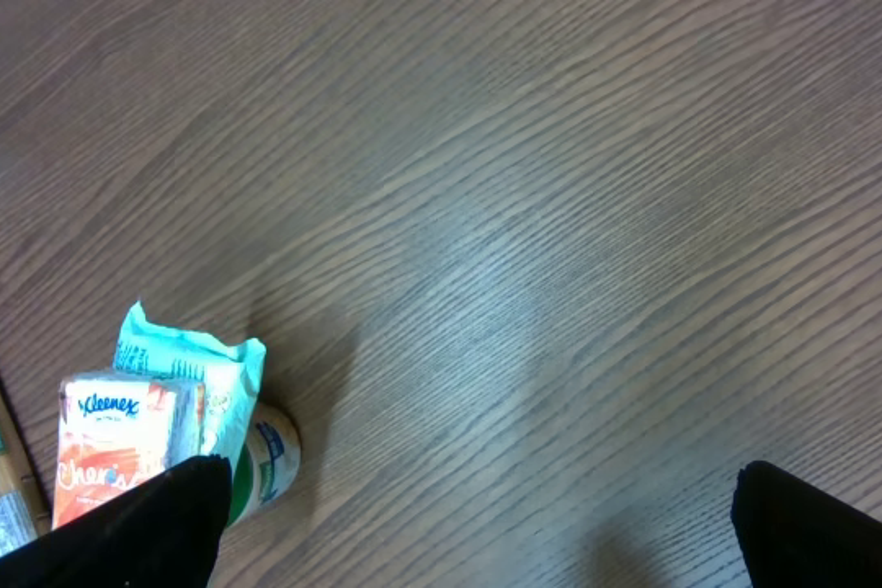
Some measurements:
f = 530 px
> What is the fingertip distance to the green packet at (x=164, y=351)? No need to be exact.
9 inches
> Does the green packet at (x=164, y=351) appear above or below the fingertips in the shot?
above
